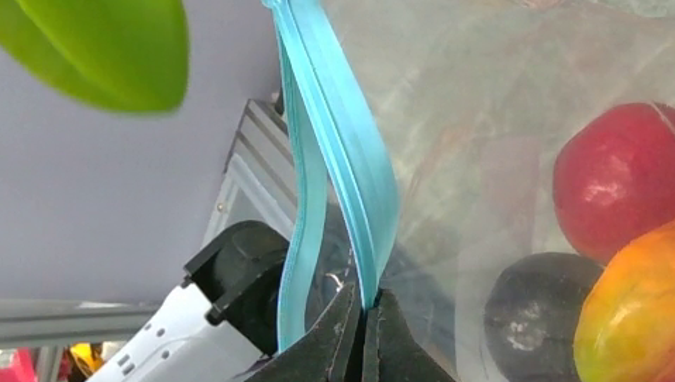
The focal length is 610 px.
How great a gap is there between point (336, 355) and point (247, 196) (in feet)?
1.980

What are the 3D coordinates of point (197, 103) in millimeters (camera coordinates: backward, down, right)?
(-683, -94, -149)

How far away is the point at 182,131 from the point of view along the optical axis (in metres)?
0.692

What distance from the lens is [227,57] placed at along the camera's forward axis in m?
0.670

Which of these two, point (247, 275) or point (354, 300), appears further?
point (247, 275)

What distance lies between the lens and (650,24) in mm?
329

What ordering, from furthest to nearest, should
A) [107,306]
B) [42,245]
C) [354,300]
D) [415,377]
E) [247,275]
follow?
[107,306]
[42,245]
[247,275]
[354,300]
[415,377]

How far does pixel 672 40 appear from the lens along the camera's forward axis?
309 millimetres

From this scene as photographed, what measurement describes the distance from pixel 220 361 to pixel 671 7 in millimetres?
350

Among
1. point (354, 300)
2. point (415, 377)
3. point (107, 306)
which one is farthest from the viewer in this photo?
point (107, 306)

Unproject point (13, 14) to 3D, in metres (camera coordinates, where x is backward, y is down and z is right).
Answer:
(-0.179, -0.048, -0.089)

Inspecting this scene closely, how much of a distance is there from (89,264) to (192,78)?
25.0 cm

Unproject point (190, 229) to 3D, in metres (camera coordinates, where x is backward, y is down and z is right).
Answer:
(-0.768, 0.048, -0.178)

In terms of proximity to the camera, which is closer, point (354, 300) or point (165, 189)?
point (354, 300)

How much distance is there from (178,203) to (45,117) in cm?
17.6

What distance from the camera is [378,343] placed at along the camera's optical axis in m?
0.101

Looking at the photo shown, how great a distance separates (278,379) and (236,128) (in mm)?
652

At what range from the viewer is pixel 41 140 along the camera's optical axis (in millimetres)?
626

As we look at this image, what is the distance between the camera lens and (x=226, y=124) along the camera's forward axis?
0.713 meters

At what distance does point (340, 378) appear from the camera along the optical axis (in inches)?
3.46

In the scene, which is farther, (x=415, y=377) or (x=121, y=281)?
(x=121, y=281)

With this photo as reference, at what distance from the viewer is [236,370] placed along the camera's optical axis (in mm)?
413
